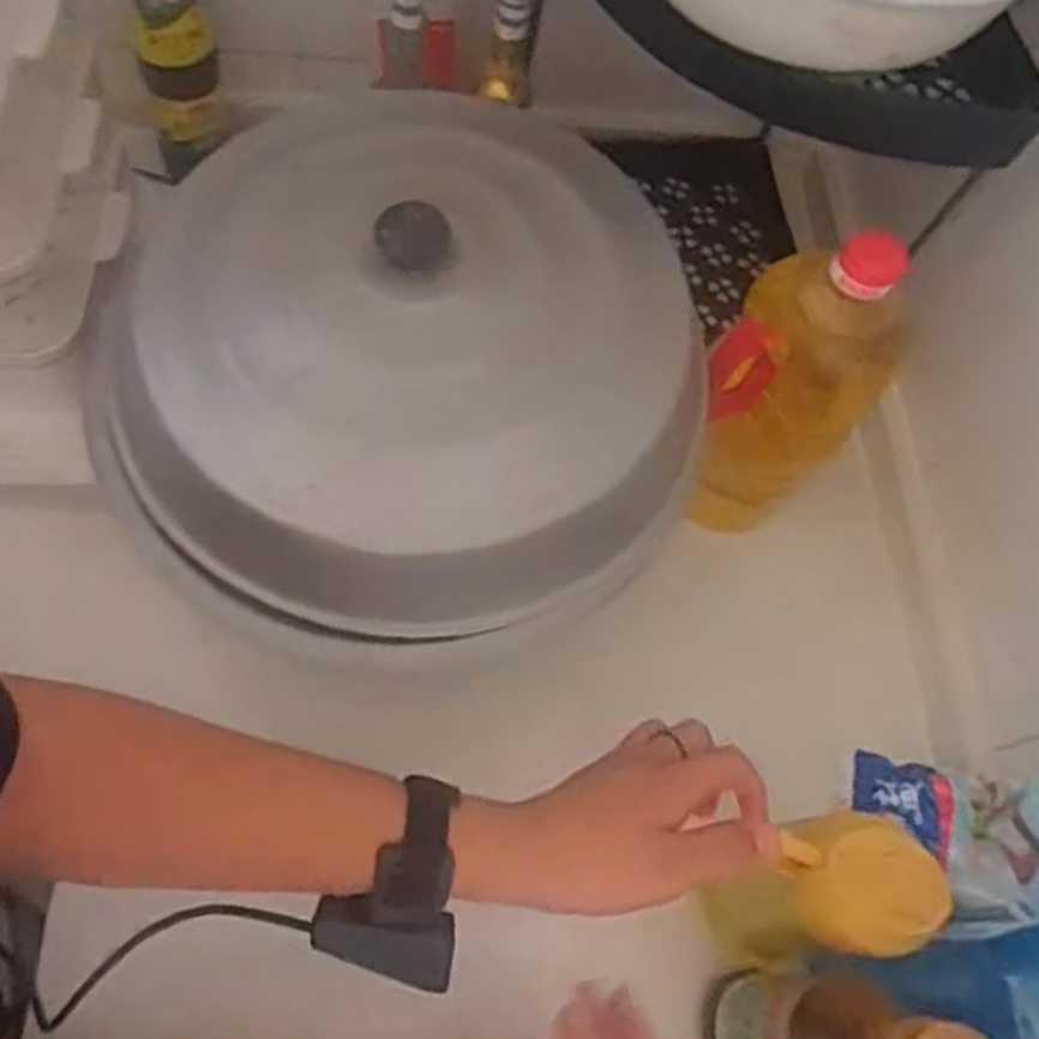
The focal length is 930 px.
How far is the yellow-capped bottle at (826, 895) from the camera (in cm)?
52.1
